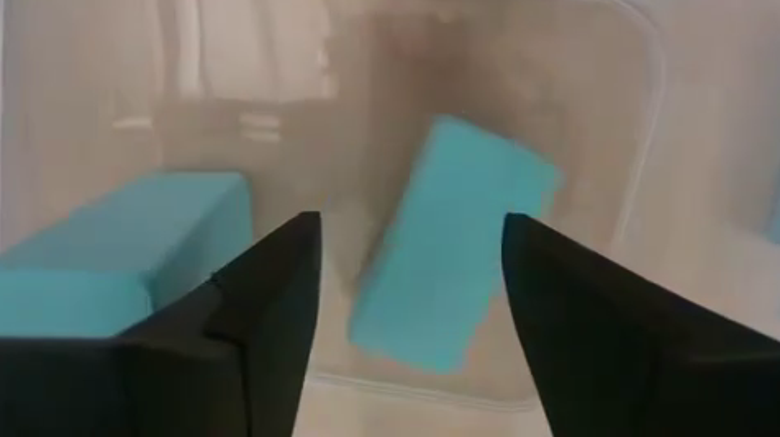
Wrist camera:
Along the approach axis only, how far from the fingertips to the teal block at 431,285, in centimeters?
1.8 cm.
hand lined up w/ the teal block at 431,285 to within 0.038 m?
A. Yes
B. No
A. Yes
